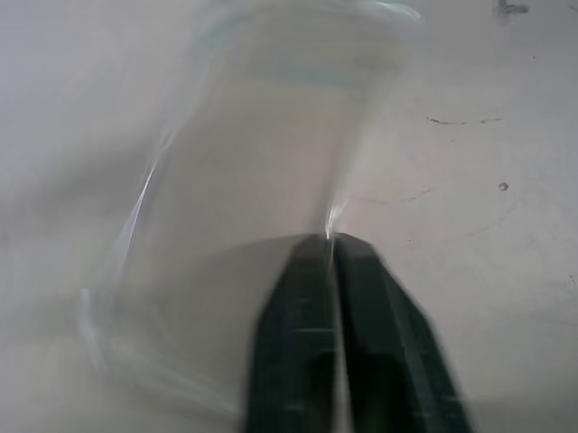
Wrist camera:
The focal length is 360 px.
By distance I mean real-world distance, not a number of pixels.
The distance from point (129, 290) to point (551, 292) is twelve centimetres.
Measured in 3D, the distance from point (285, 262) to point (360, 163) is four centimetres.
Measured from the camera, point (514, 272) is nine centimetres away.
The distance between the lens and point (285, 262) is ten centimetres.
